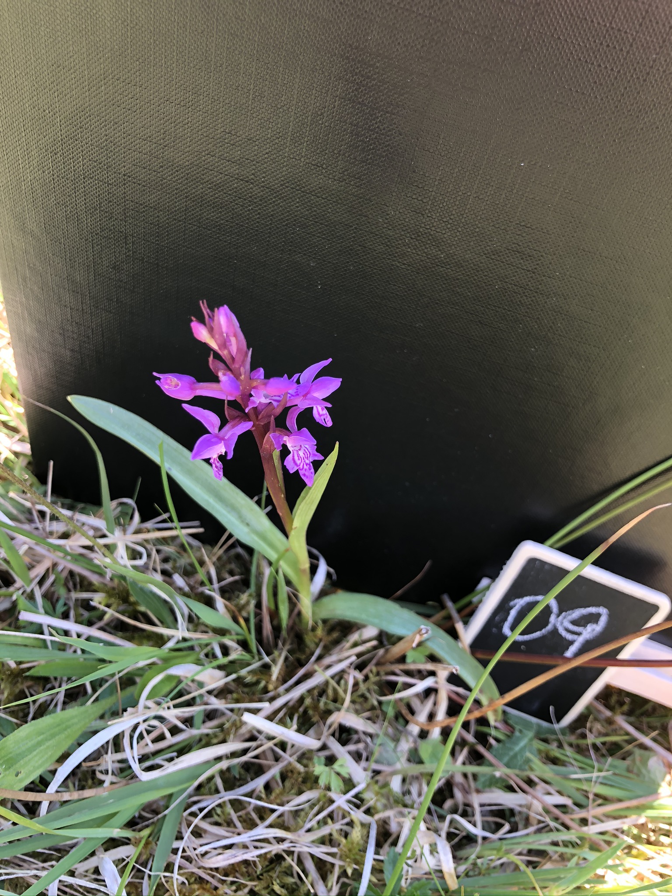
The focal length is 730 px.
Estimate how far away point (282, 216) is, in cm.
18.9
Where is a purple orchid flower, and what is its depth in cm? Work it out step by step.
Pixel: (252, 404)
Edge pixels: (191, 325), (313, 481)
Size in pixels = sqrt((313 - 191)^2 + (481 - 325)^2) = 198 px
Actual size ≈ 4.2 cm
Depth = focal length * actual size / size in pixels = 730 * 4.2 / 198 = 15.5 cm
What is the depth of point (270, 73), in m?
0.169
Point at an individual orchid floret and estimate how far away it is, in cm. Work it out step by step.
Pixel: (196, 387)
Edge pixels: (157, 383), (239, 390)
Size in pixels = sqrt((239 - 157)^2 + (390 - 383)^2) = 82 px
Actual size ≈ 1.7 cm
Depth = focal length * actual size / size in pixels = 730 * 1.7 / 82 = 15.1 cm
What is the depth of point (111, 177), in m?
0.193
